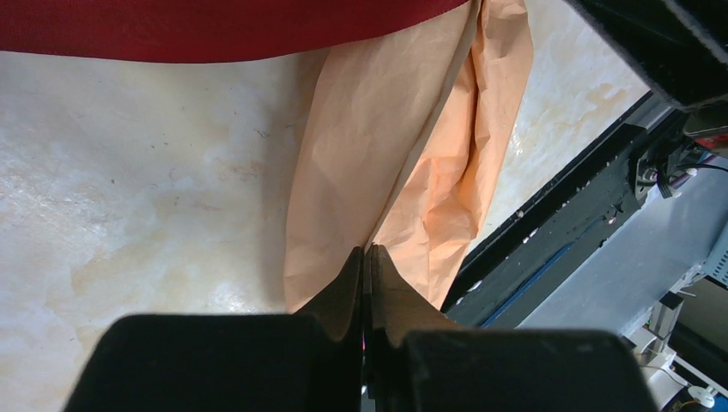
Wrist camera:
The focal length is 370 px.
<question>Which one is closer up, the point at (318, 136) or the point at (700, 189)?</question>
<answer>the point at (318, 136)</answer>
<question>How far off is the point at (657, 312) from whoever took this picture?</question>
<answer>71.0cm</answer>
<question>Given the point at (57, 234) and the point at (27, 386), return the one farther from the camera.</question>
<answer>the point at (27, 386)</answer>
<question>Depth estimate for the point at (424, 270), please.</question>
<answer>17.9cm</answer>
<question>Can you estimate how far the point at (424, 270) is from the point at (57, 234)?</question>
<answer>14.8cm</answer>
<question>How far do you reckon the point at (27, 386) is from the point at (318, 136)?</question>
<answer>16.2cm</answer>
